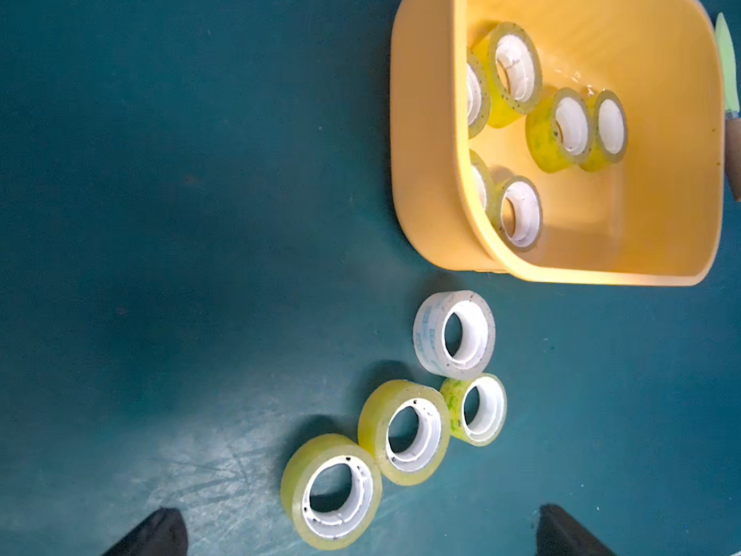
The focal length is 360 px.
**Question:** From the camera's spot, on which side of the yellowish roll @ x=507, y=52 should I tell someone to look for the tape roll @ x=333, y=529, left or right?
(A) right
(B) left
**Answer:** B

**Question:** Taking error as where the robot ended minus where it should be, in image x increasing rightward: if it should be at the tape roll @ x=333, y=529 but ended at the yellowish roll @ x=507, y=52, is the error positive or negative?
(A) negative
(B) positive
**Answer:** B

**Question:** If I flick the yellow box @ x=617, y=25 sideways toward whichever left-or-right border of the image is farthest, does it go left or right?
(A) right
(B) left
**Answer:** B

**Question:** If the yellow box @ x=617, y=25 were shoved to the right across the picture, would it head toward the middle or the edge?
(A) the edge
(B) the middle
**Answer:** A

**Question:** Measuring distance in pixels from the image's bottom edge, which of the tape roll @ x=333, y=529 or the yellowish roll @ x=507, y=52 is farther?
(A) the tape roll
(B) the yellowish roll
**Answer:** B

